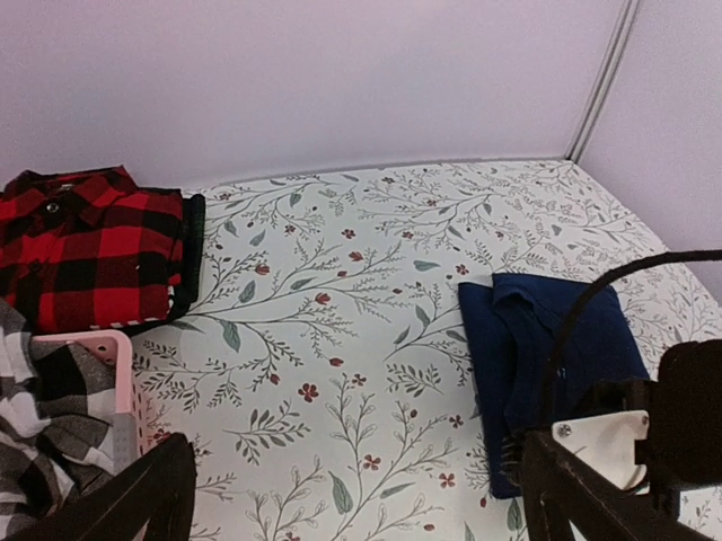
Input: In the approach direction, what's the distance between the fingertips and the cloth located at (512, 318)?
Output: 9.5in
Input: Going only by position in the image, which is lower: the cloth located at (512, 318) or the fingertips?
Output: the fingertips
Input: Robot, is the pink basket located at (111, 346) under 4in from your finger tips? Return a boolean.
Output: false
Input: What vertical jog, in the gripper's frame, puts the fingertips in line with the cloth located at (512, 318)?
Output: 4.6in down
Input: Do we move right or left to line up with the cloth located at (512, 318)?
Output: right
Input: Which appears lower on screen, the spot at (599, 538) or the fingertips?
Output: the spot at (599, 538)
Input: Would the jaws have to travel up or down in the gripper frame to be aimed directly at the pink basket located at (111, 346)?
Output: down
